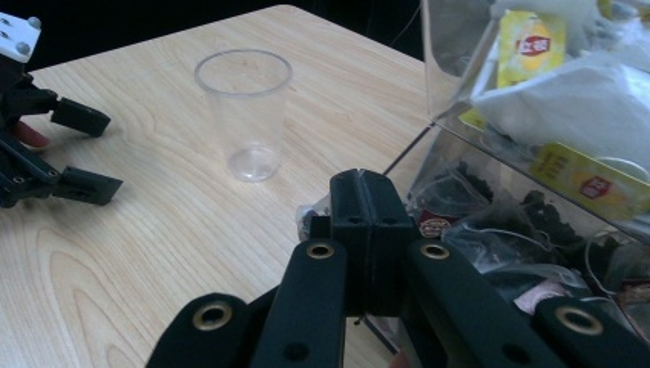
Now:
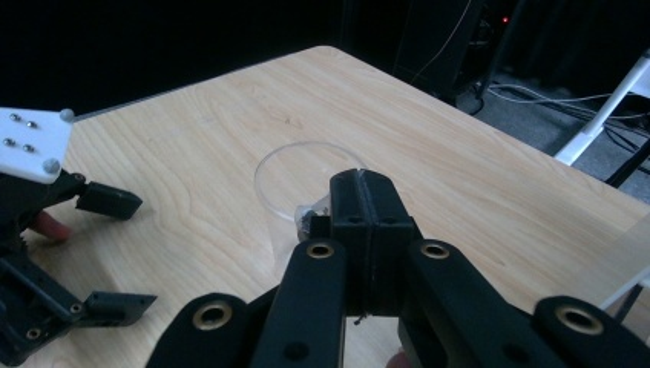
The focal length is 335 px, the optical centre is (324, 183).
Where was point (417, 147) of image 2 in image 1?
[360, 81]
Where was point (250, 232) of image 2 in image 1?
[206, 143]
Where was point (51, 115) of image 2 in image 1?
[20, 20]
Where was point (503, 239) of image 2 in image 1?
[425, 145]
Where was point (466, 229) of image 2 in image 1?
[394, 138]
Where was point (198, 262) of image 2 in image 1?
[160, 165]
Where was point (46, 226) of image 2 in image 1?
[26, 134]
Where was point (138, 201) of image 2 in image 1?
[107, 119]
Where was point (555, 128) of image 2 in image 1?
hidden
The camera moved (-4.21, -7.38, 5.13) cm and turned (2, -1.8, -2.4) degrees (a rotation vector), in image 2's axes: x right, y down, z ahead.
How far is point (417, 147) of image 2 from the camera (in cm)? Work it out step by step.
Match in image 1: (360, 81)
Lens distortion: small
Without the rotation = (360, 81) rotated by (-2, 1.8, 2.4) degrees = (374, 95)
Parallax in y = 95 − 147 = -52 px
Pixels from centre = 95 − 183 = -88 px
Depth = (focal length × move down − pixels from centre × move ahead) / parallax = (335 × (-7.38) − (-88) × 5.13) / (-52) = (-2472.3 − (-451.44)) / (-52) = -2020.86 / (-52) = 38.9 cm
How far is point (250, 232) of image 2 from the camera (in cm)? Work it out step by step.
Match in image 1: (206, 143)
Lens distortion: small
Without the rotation = (206, 143) rotated by (-2, 1.8, 2.4) degrees = (220, 151)
Parallax in y = 151 − 232 = -81 px
Pixels from centre = 151 − 183 = -32 px
Depth = (focal length × move down − pixels from centre × move ahead) / parallax = (335 × (-7.38) − (-32) × 5.13) / (-81) = (-2472.3 − (-164.16)) / (-81) = -2308.14 / (-81) = 28.5 cm
